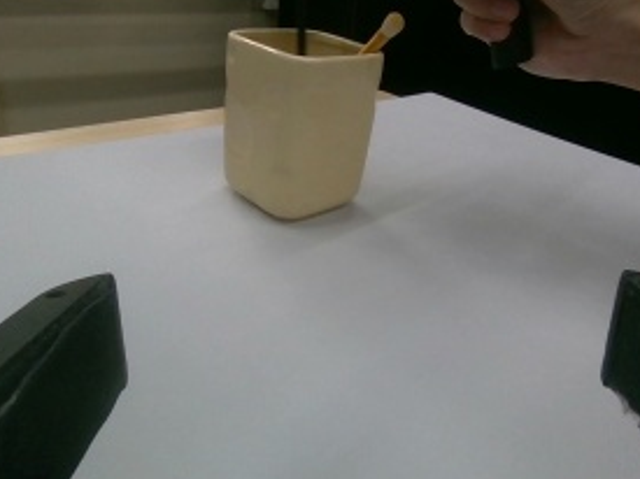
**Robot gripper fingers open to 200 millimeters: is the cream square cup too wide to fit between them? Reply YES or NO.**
NO.

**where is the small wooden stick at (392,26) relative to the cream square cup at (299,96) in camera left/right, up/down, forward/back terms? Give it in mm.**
58 millimeters right, then 51 millimeters up, then 21 millimeters forward.

